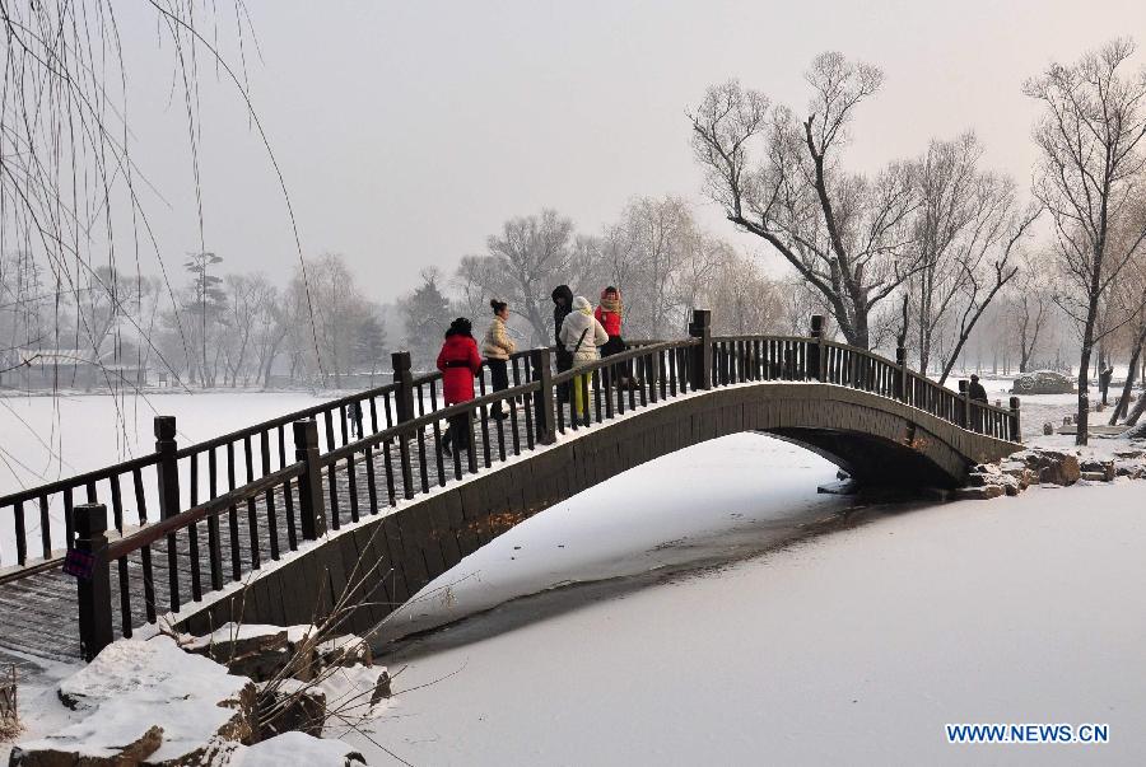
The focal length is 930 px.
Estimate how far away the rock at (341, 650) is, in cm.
596.5
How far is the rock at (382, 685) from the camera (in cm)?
605.5
